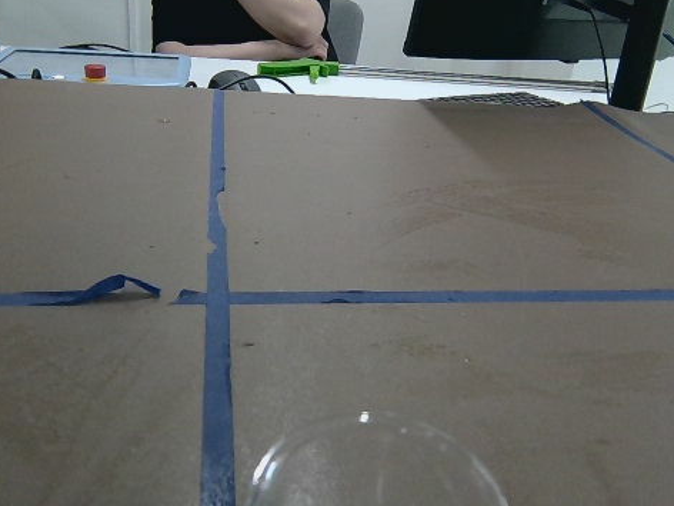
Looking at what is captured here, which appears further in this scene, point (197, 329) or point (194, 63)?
point (194, 63)

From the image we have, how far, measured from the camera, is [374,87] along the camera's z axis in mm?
1200

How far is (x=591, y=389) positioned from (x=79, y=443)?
19.6 cm

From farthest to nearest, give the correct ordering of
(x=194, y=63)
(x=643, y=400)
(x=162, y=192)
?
(x=194, y=63) > (x=162, y=192) > (x=643, y=400)

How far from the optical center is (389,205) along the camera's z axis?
1.410 ft

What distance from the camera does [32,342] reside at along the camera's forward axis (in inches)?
10.44

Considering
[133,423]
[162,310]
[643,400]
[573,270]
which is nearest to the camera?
[133,423]

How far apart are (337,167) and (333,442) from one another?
0.28 metres

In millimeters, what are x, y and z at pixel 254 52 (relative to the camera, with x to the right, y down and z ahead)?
(-187, -458, 1489)

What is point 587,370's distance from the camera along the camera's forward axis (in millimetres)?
283

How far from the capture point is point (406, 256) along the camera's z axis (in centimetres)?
36.6

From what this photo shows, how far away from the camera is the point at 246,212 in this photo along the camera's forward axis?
399 mm

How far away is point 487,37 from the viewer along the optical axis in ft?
2.50

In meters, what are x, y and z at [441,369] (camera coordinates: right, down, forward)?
(0.043, 0.048, 0.275)

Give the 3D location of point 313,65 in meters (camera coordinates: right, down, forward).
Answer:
(-0.045, -0.356, 1.239)

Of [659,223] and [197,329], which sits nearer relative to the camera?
[197,329]

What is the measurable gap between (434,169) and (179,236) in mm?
222

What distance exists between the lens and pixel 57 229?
0.35 metres

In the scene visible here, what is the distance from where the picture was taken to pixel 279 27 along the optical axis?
146.4 centimetres

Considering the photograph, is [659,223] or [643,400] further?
[659,223]

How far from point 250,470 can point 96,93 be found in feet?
1.58

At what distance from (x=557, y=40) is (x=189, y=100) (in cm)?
47.4

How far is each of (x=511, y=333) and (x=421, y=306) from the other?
0.04 metres
